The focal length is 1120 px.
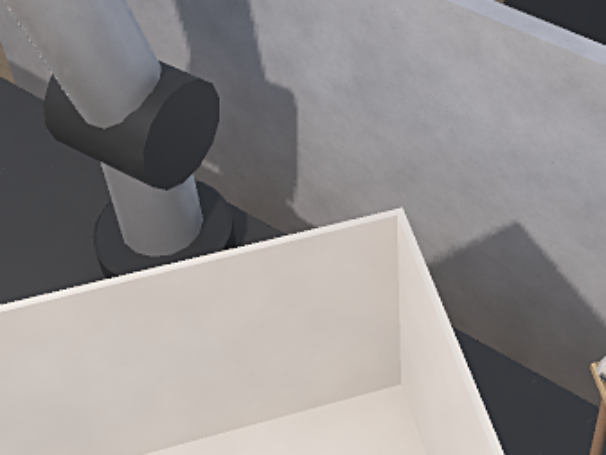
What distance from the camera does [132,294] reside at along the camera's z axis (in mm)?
774

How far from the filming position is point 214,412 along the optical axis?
908mm

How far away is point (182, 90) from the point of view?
880mm

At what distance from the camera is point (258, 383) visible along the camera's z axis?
0.893 meters

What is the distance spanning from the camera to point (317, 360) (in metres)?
0.890

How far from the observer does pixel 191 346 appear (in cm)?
83.5

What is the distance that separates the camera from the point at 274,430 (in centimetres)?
93.0

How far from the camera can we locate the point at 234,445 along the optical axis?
92.5cm

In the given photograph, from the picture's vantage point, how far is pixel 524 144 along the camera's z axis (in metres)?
0.931
